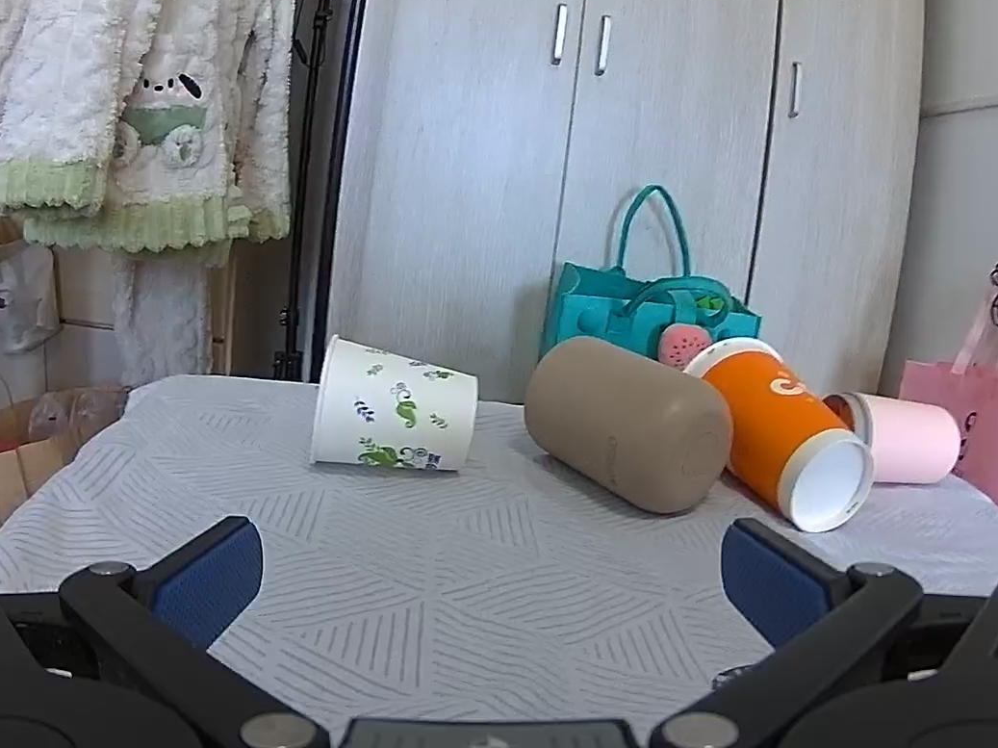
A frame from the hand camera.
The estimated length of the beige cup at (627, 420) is 5 inches.
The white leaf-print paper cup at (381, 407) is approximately 3 inches in width.
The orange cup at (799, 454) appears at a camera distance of 14 inches.
